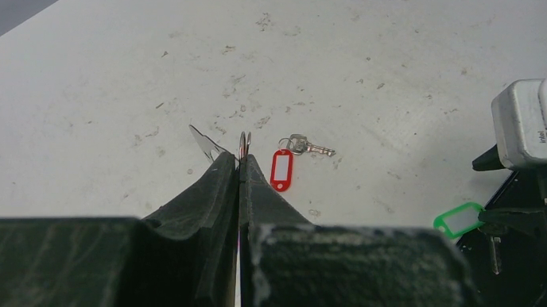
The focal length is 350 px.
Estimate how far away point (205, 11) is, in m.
0.537
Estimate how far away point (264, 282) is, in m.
0.030
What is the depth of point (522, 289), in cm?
28.0
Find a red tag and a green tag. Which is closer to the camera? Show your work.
Red tag: at (281, 163), depth ~ 37.6 cm
Green tag: at (457, 221), depth ~ 31.5 cm
Compare the depths: 31.5 < 37.6
Closer to the camera: green tag
